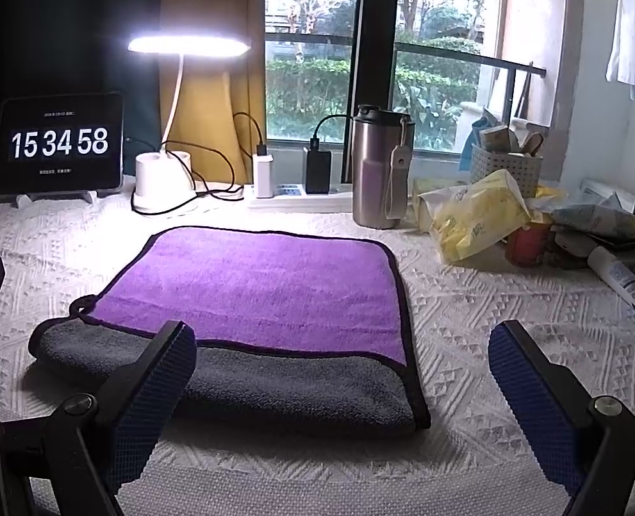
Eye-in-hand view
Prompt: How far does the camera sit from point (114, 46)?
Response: Approximately 54.2 cm

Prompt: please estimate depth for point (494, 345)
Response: Approximately 11.0 cm

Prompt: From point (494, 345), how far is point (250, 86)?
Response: Approximately 57.1 cm

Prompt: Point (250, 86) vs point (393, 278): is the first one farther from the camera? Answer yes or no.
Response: Yes

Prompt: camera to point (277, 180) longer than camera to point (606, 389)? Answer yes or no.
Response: Yes

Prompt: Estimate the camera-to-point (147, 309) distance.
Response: Approximately 34.3 cm

